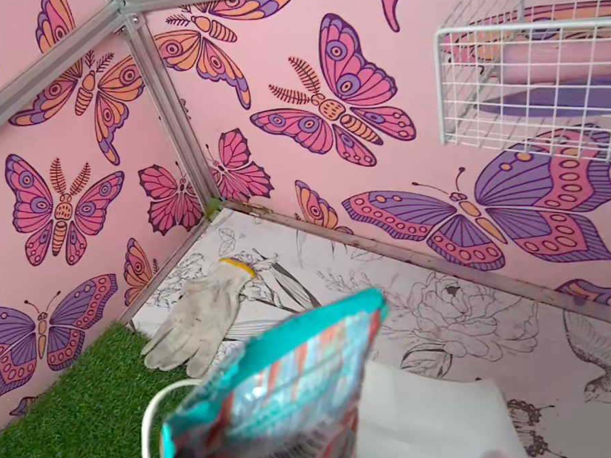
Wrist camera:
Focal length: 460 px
Q1. For this image, is point (90, 334) less than 1.6 meters away from the camera?
A1. Yes

Q2. Quick check: how far is point (81, 113) from point (195, 100) (m)? Just the number.
A2. 0.197

Q3. Tell which is farther away: point (81, 113) or point (195, 100).
A3. point (195, 100)

Q4. Let me check the distance from point (49, 171) to point (90, 334). Answer in m. Just the number.
A4. 0.291

